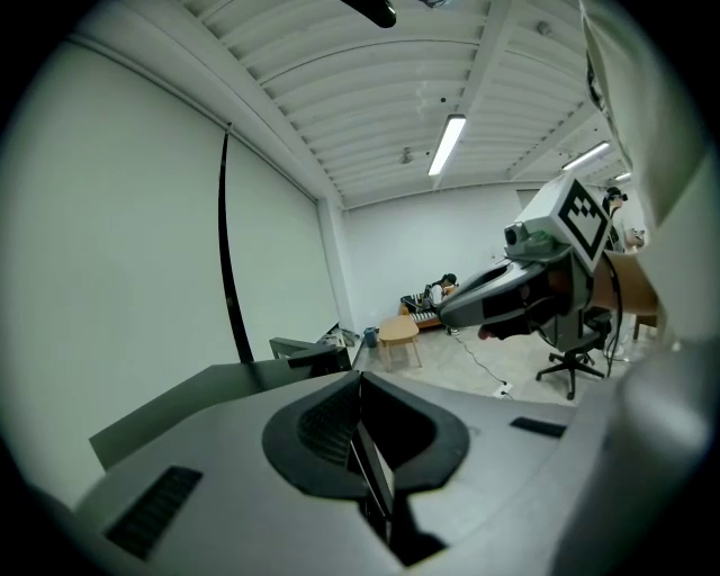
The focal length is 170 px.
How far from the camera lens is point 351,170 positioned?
2406 millimetres

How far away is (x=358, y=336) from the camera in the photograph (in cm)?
251.6

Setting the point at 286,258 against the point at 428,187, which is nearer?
the point at 286,258

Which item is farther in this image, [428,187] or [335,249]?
[428,187]

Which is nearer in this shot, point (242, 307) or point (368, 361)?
point (242, 307)

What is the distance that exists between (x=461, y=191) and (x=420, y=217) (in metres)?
1.146

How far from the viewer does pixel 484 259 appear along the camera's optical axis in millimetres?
3076

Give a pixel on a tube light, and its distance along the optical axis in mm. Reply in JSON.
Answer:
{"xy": [447, 145], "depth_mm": 1524}

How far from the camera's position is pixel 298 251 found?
180.6 cm

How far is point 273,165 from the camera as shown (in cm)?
145.8

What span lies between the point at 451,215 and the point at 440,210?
254 mm

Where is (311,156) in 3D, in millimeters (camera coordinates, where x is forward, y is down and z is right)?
(1837, -1697, -623)

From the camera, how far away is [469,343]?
212.1 centimetres

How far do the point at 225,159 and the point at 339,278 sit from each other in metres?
2.045

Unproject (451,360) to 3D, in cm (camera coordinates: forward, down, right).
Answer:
(187.6, 90.7, 115.0)

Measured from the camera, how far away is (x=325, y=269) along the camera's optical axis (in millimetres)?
2512

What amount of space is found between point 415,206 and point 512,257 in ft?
11.837

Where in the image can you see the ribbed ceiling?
[336, 90]

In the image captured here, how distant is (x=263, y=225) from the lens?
1.276 m
